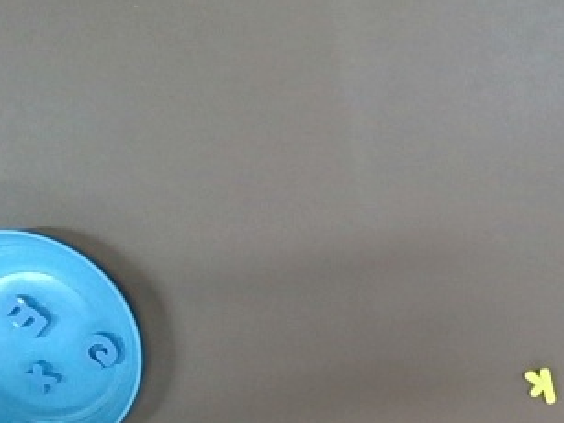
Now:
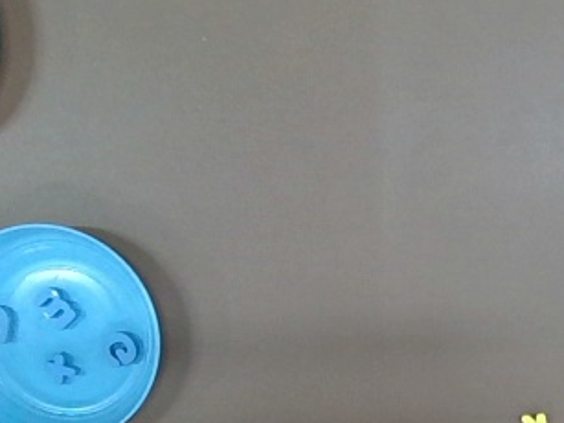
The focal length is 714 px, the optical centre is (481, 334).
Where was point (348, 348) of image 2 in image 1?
[337, 323]
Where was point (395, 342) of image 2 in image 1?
[386, 312]
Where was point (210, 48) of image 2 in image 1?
[144, 17]
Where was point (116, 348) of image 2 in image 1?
[96, 350]
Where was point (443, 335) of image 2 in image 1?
[435, 299]
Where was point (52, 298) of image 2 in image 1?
[19, 307]
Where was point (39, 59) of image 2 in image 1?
out of view
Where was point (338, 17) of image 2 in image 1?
out of view
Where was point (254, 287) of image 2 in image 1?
[230, 271]
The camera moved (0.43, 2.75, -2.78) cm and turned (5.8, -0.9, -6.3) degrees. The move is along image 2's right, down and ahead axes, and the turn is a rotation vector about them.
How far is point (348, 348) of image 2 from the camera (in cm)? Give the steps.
Match in image 1: (337, 323)
Lens distortion: small
With the camera's turn undone = (337, 323) rotated by (-5.8, 0.9, 6.3) degrees = (346, 380)
Shift in y = 380 - 348 = 32 px
Pixels from centre = 380 - 334 = 46 px
Depth = (focal length × move down - pixels from centre × move ahead) / shift = (714 × 2.75 - 46 × (-2.78)) / 32 = (1963.5 - (-127.88)) / 32 = 2091.38 / 32 = 65.4 cm
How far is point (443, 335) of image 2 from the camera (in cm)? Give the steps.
Match in image 1: (435, 299)
Lens distortion: small
With the camera's turn undone = (435, 299) rotated by (-5.8, 0.9, 6.3) degrees = (446, 367)
Shift in y = 367 - 335 = 32 px
Pixels from centre = 367 - 334 = 33 px
Depth = (focal length × move down - pixels from centre × move ahead) / shift = (714 × 2.75 - 33 × (-2.78)) / 32 = (1963.5 - (-91.74)) / 32 = 2055.24 / 32 = 64.2 cm
